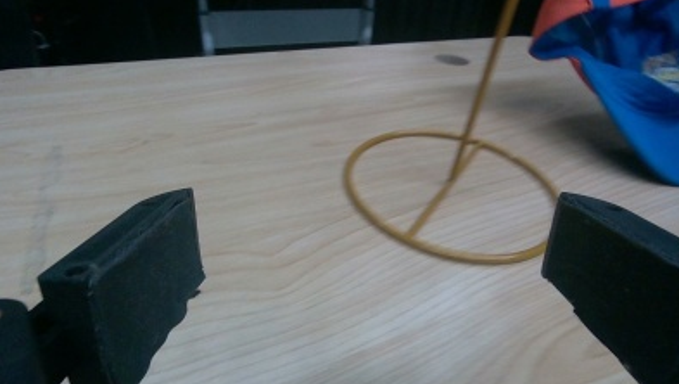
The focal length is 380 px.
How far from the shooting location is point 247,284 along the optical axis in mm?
197

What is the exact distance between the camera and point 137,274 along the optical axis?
0.067 metres

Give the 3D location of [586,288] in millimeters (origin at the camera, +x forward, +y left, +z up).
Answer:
(82, -54, -21)

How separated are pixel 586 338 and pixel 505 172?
0.489 ft

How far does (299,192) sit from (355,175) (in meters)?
0.047

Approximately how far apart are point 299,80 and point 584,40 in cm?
28.3

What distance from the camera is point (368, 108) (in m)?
0.388

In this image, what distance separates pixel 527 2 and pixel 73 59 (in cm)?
189.7

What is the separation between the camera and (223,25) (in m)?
1.598

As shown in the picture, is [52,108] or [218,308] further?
[52,108]

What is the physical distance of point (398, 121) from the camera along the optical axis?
365 millimetres

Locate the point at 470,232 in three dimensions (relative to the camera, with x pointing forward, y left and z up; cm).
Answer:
(24.2, -8.5, -2.6)

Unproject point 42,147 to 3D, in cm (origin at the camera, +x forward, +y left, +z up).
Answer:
(28.6, 23.0, 3.4)

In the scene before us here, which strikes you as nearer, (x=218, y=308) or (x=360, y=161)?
(x=218, y=308)

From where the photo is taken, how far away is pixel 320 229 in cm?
23.5

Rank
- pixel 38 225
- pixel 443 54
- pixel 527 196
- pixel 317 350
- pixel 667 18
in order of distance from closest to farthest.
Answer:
1. pixel 317 350
2. pixel 38 225
3. pixel 527 196
4. pixel 667 18
5. pixel 443 54

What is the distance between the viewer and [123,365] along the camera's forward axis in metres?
0.063

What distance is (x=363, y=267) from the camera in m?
0.213

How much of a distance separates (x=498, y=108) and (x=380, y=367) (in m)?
0.337

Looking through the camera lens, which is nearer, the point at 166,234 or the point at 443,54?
the point at 166,234

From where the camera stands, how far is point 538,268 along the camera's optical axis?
220mm

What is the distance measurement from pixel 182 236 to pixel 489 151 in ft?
0.992

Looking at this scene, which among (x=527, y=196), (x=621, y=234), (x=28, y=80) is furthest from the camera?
(x=28, y=80)
